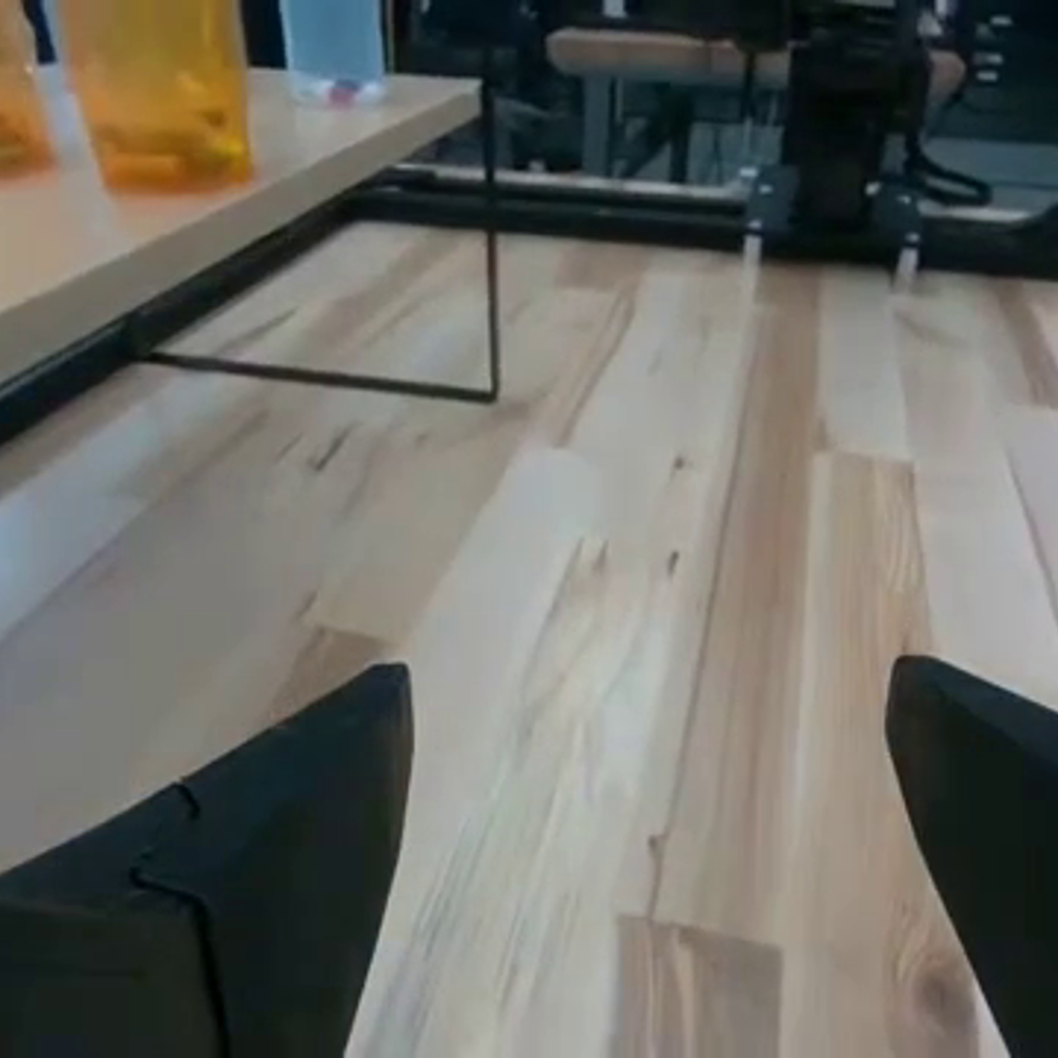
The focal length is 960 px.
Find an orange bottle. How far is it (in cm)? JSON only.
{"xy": [151, 54], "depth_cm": 24.3}
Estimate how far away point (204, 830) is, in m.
0.066
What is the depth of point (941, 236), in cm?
66.9
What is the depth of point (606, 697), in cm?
30.2
